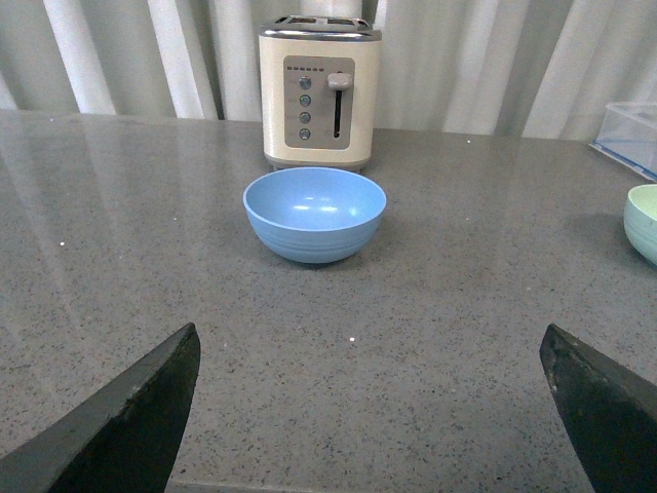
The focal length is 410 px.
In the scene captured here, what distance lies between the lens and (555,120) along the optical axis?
28.91 inches

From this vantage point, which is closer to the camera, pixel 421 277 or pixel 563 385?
pixel 563 385

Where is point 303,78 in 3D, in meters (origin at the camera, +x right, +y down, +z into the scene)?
(-0.030, -0.207, 0.487)

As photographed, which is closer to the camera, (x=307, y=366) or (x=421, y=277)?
(x=307, y=366)

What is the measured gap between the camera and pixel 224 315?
319 millimetres

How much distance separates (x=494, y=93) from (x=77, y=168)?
27.07 inches

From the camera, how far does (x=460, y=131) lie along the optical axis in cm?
77.4

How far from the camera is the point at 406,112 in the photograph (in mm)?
759

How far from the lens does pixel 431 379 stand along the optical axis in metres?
0.273

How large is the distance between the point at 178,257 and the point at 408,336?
0.224 meters

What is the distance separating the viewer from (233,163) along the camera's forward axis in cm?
60.0

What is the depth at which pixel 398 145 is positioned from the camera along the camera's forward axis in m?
0.707

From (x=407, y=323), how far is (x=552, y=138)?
2.083 ft

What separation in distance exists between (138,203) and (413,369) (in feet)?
1.212

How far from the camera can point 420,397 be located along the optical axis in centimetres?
26.1

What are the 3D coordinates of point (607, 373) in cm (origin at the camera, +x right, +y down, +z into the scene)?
(5.5, 2.4, 8.0)

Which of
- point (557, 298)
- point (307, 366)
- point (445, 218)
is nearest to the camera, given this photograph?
point (307, 366)

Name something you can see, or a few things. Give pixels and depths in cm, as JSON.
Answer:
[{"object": "blue bowl", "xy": [315, 215], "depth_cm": 44.1}, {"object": "grey countertop", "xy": [124, 236], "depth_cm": 41.3}, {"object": "cream toaster", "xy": [319, 92], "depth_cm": 49.5}]
